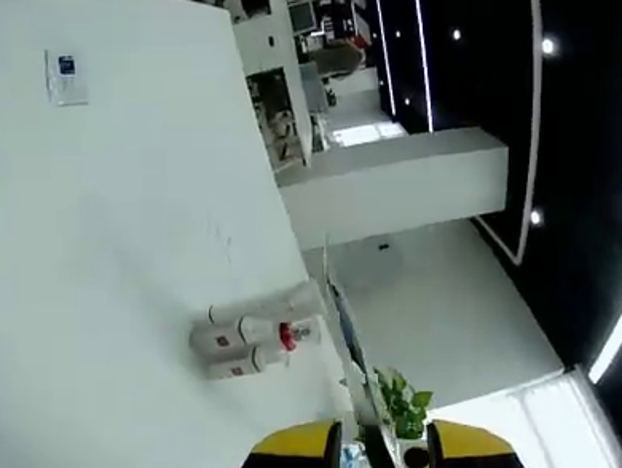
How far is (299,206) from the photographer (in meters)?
2.932

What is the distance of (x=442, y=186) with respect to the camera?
2779 millimetres

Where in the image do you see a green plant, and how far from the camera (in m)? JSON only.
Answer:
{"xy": [402, 403], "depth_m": 1.020}

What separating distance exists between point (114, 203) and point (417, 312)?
9.912 ft

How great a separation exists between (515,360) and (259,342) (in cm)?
274.6

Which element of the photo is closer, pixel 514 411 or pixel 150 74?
pixel 150 74

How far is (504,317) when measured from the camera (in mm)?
2672

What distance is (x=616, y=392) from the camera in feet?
5.324

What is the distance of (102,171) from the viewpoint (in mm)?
310

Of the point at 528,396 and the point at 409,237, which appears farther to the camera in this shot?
the point at 409,237

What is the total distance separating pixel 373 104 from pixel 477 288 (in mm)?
3374

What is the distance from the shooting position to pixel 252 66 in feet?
6.684

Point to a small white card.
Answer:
(66, 74)

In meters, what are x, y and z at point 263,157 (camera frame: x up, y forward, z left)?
(0.247, 1.071, 0.158)

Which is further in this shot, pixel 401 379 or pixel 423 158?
pixel 423 158

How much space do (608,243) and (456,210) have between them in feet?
4.700

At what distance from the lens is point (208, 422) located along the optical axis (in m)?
0.380

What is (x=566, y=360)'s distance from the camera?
6.921ft

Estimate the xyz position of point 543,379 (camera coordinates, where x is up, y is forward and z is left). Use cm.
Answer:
(-117.8, 207.8, -185.6)
